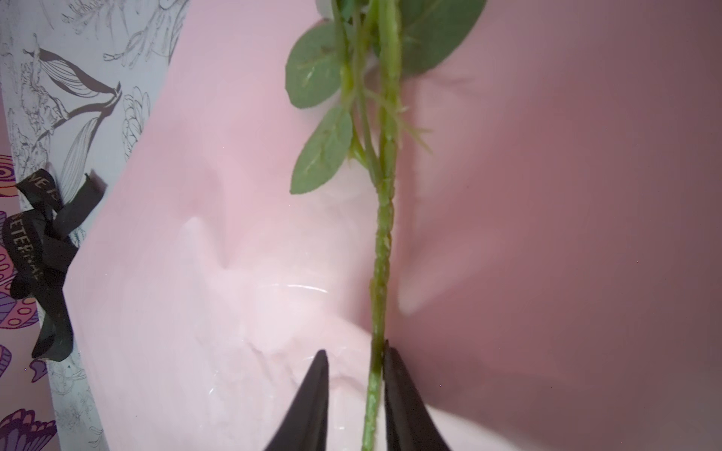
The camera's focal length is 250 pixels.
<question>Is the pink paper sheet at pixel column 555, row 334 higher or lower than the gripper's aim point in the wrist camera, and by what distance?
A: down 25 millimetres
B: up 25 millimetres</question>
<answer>B</answer>
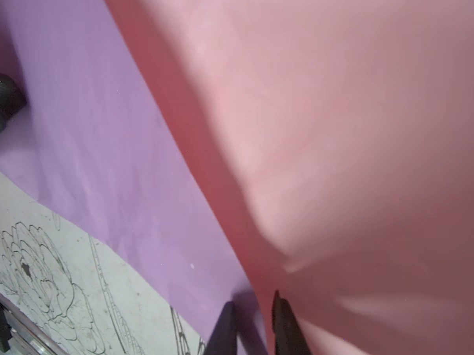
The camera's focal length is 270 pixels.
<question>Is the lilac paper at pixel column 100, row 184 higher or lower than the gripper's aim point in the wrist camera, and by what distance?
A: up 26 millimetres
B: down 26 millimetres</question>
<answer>A</answer>
